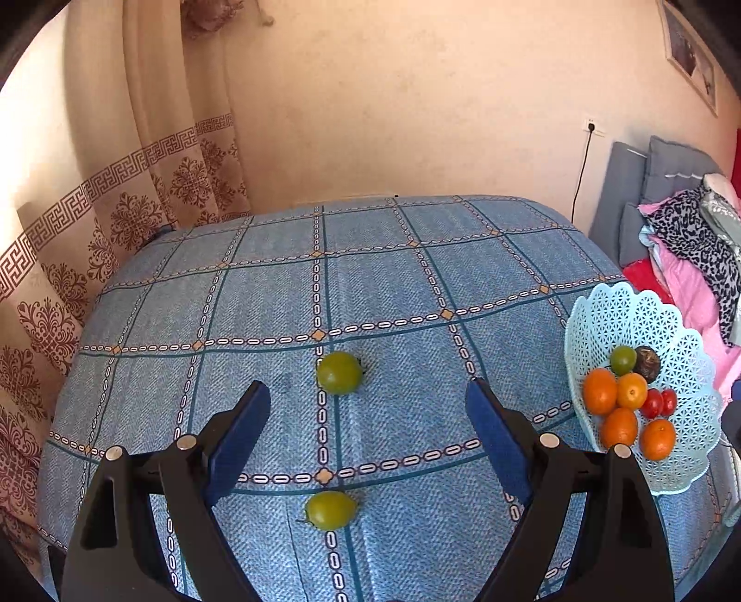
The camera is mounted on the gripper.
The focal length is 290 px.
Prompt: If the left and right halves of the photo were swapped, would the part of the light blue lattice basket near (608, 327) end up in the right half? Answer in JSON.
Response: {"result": "no"}

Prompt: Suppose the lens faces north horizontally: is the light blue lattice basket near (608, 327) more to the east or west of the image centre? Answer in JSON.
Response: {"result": "east"}

